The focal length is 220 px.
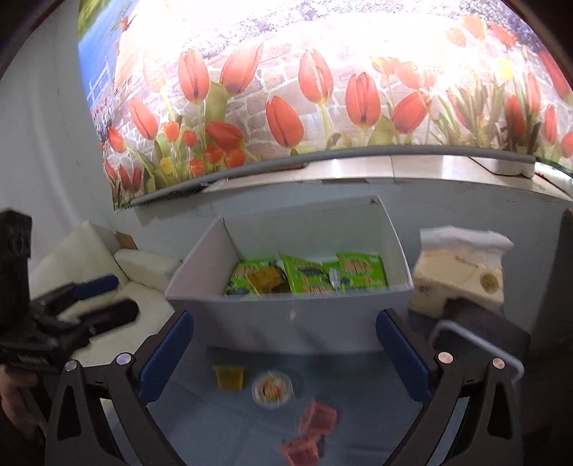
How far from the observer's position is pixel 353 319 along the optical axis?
0.205 m

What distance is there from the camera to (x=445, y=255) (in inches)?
8.69

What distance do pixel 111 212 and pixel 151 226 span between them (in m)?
0.449

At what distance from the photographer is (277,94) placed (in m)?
0.317

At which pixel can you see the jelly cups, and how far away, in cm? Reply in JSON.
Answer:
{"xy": [274, 389], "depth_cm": 21.0}

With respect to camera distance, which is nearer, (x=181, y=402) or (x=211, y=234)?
(x=181, y=402)

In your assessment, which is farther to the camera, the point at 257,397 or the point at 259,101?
the point at 259,101

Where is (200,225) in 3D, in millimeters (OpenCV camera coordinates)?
(-254, -68, 648)

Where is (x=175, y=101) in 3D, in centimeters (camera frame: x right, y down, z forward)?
(-23.6, -32.5, 36.8)

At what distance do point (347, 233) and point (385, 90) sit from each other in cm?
25.8

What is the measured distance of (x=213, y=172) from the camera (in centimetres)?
45.6

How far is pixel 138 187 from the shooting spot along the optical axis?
1.861 feet

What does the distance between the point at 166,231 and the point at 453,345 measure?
875 mm

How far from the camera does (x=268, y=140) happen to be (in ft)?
1.251

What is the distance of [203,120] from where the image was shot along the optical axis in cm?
38.6

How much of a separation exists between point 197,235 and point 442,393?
2.366 ft

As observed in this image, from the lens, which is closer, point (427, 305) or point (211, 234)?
point (427, 305)

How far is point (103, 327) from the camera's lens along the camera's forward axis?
9.6 centimetres
